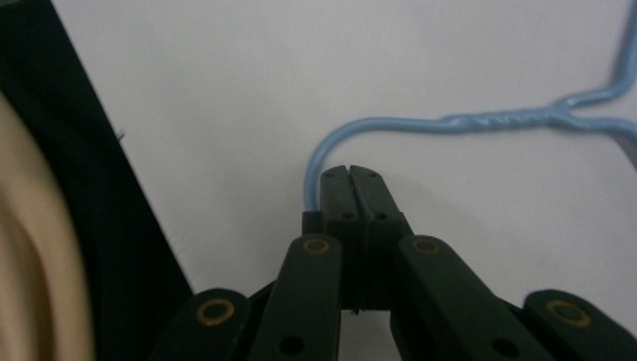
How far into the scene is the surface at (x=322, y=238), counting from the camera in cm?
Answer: Around 7.2 centimeters.
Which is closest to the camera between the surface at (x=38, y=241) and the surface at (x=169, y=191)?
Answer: The surface at (x=169, y=191).
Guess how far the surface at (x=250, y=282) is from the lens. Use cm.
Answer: Around 12.2 centimeters.
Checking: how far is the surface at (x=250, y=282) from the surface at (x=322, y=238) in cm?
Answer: Around 6.2 centimeters.
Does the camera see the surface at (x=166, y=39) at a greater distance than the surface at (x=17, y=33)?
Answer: No.
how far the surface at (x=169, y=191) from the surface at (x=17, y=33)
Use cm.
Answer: Around 20.0 centimeters.
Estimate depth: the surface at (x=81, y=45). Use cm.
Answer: Around 13.9 centimeters.
